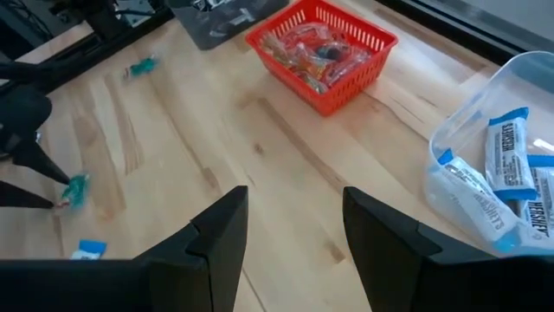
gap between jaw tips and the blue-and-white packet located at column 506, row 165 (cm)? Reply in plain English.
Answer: About 22.7 cm.
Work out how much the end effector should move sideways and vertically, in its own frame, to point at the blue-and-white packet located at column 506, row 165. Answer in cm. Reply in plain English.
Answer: Move the gripper 18.6 cm right and 3.8 cm down.
